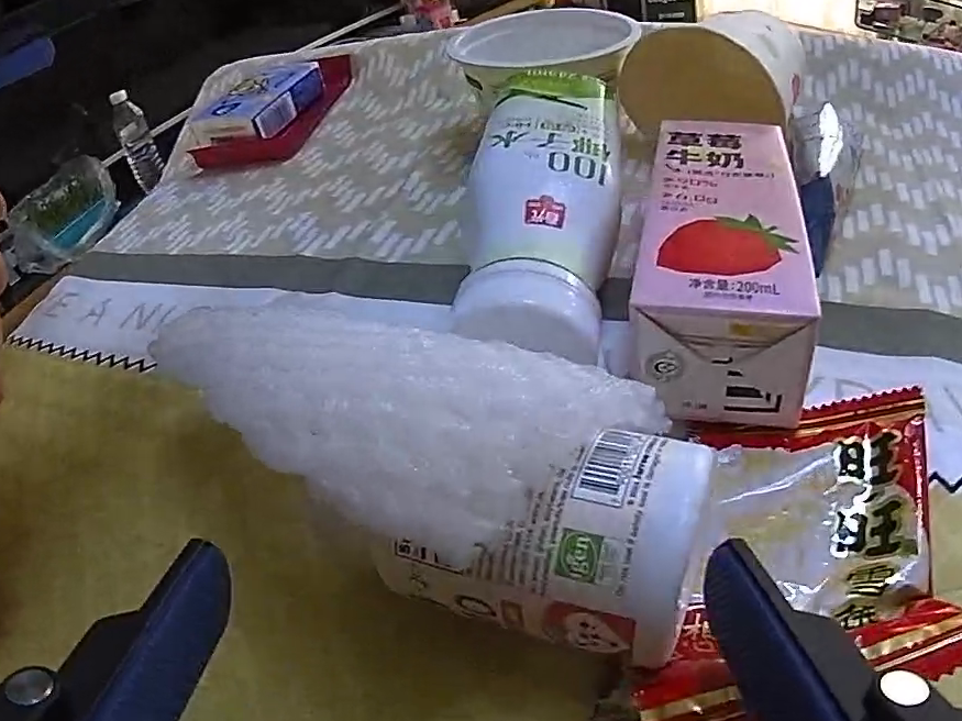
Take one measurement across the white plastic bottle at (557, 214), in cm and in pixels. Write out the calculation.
Real size ≈ 4.6 cm
Edges: (466, 201), (618, 224)
Size in the image = sqrt((618 - 466)^2 + (224 - 201)^2) = 154 px
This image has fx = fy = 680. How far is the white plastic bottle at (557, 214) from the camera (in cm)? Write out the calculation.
Depth = focal length * real size / size in the image = 680 * 4.6 / 154 = 20.3 cm
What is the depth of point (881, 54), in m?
0.307
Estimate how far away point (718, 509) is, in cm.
15.7
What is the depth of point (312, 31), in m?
1.694
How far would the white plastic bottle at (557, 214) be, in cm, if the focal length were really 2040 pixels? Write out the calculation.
Depth = focal length * real size / size in the image = 2040 * 4.6 / 154 = 60.9 cm
